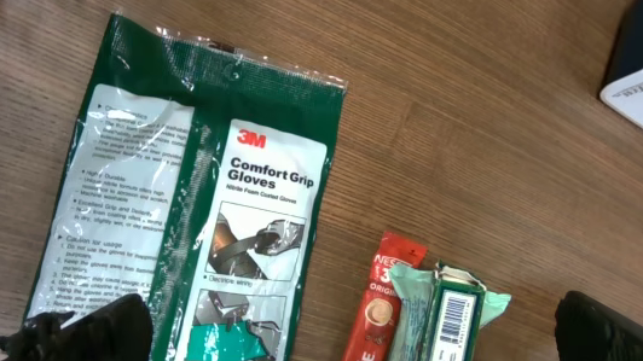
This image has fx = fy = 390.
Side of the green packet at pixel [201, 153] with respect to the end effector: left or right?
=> Left
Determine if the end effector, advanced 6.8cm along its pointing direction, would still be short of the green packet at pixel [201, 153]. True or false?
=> True
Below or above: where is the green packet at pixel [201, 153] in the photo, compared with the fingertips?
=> Above
